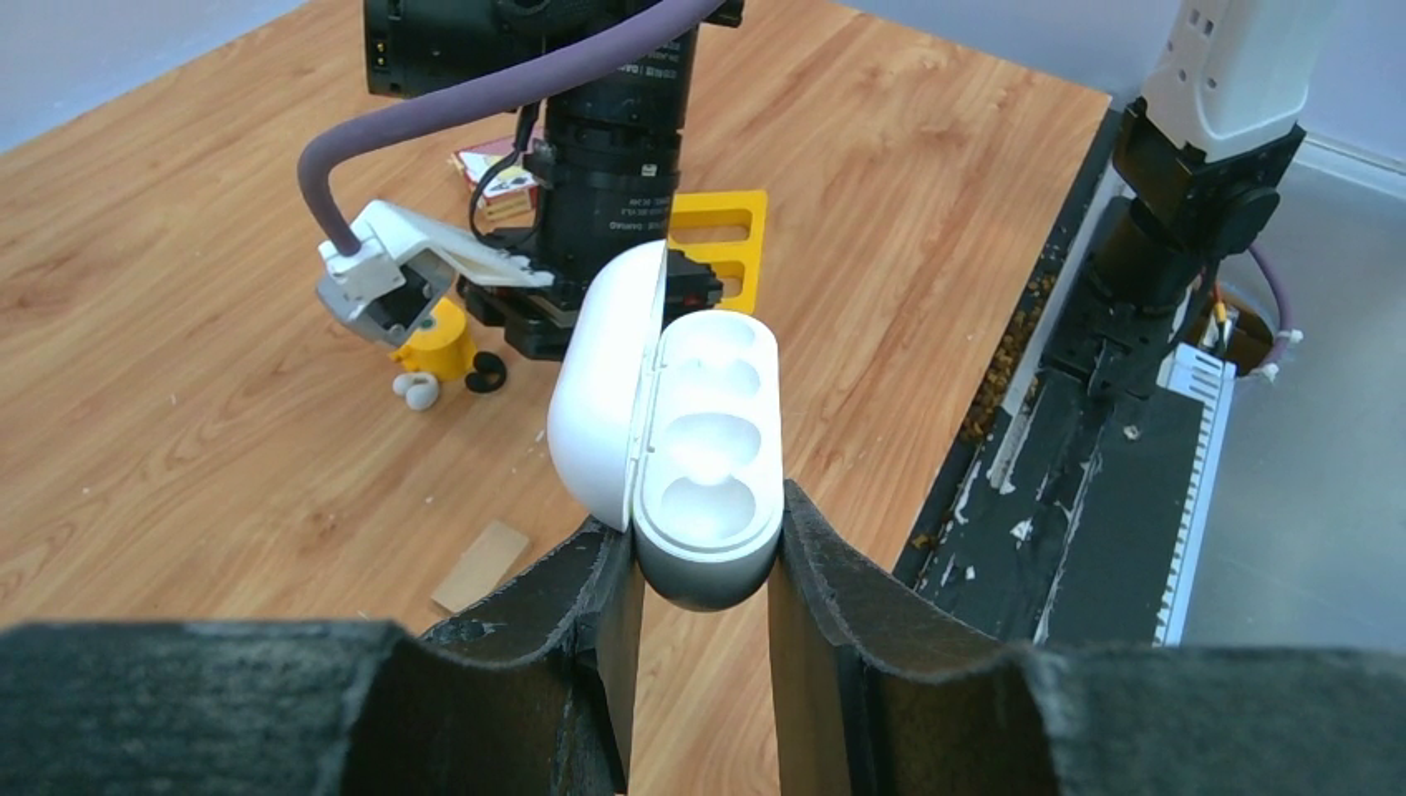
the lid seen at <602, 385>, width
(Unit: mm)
14 mm
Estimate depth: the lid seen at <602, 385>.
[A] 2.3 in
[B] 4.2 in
[B] 4.2 in
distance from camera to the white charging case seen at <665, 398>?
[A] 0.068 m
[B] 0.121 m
[B] 0.121 m
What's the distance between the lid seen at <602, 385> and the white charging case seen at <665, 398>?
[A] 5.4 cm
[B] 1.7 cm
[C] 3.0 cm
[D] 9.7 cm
[B] 1.7 cm
